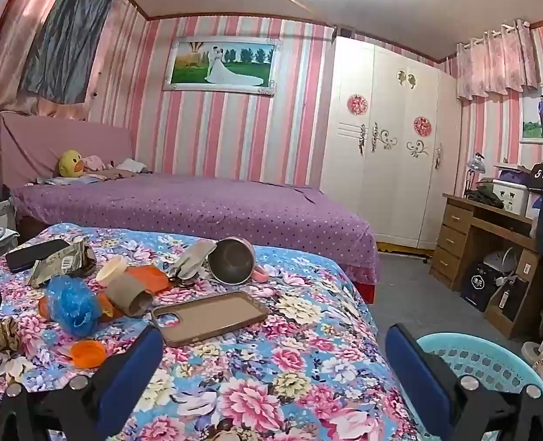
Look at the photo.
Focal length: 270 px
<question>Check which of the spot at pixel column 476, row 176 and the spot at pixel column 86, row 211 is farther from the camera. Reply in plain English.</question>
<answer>I'd go with the spot at pixel column 476, row 176.</answer>
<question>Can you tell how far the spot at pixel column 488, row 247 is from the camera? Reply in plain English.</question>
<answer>Approximately 1.65 m.</answer>
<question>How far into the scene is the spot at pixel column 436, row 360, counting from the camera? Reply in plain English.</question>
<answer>Its depth is about 0.07 m.</answer>
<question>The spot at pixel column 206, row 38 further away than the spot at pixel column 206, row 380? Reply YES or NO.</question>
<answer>YES</answer>
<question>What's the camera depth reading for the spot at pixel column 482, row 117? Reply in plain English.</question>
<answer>About 2.05 m.</answer>
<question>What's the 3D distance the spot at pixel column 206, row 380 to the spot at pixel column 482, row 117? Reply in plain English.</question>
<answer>Approximately 3.19 m.</answer>
